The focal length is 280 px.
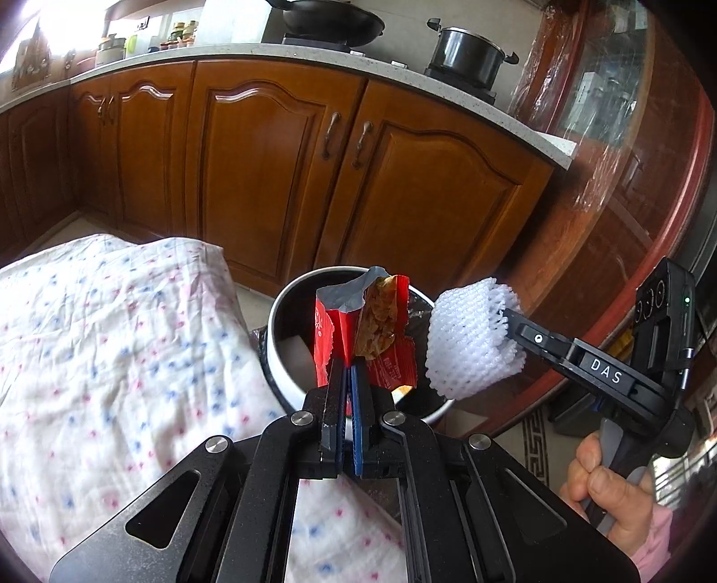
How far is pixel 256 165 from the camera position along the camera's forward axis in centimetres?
59.4

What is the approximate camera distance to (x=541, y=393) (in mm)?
359

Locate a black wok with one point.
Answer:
(329,17)

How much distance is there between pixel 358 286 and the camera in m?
0.133

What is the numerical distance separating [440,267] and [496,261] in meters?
0.144

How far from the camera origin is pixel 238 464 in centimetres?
6.3

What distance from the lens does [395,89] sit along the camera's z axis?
0.429 meters

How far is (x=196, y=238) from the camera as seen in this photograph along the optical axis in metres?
0.779

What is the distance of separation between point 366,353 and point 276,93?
1.973 feet

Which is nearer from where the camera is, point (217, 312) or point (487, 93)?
point (217, 312)

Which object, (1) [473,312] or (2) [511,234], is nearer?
(1) [473,312]

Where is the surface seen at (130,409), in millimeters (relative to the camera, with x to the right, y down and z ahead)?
(-167, 89, 154)

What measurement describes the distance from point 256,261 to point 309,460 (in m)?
0.770

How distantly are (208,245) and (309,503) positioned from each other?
1.094 feet

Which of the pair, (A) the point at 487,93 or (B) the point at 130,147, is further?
(B) the point at 130,147

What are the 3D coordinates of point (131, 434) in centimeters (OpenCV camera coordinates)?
(-16.0, 10.4, 14.0)

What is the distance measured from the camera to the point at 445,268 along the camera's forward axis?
653mm

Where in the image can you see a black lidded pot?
(466, 54)

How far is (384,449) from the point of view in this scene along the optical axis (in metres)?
0.071

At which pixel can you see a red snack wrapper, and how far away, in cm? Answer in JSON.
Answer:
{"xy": [363, 332], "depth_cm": 12.7}

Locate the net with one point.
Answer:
(471,343)
